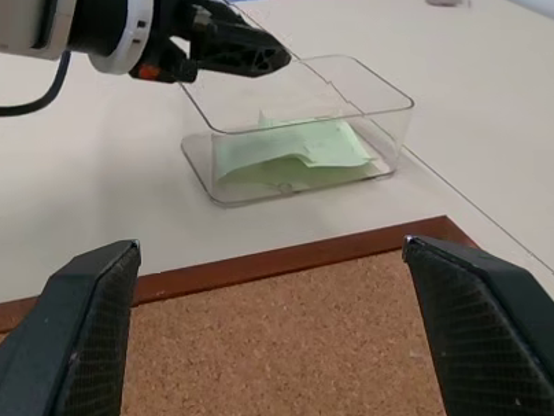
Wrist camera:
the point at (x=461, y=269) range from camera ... 8.3 cm
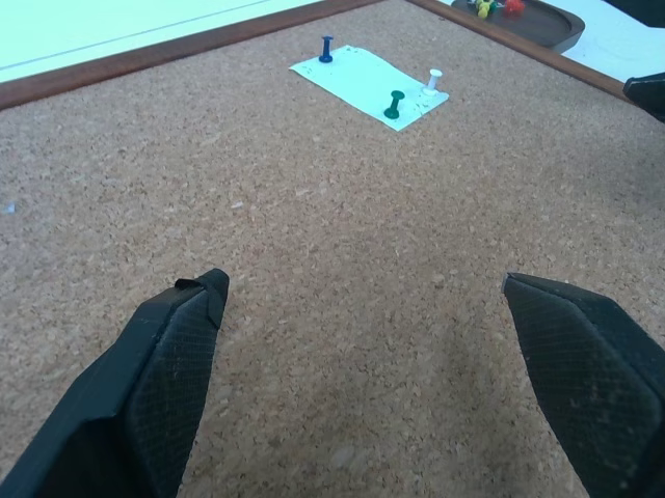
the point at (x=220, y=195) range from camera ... 15.6 cm
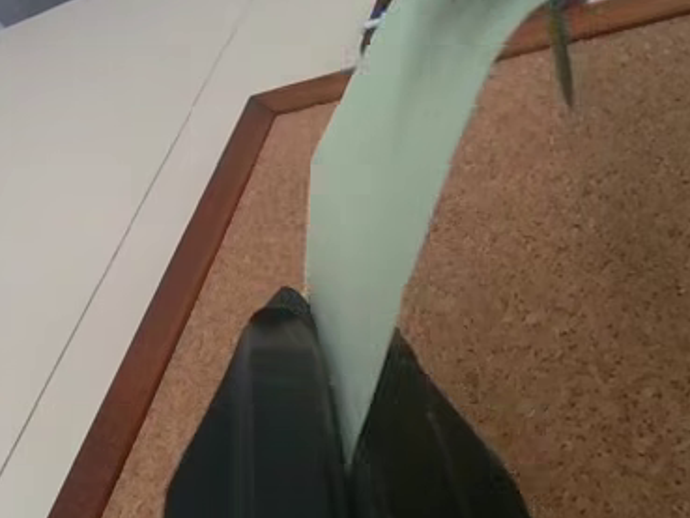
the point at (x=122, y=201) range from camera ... 33.3 cm
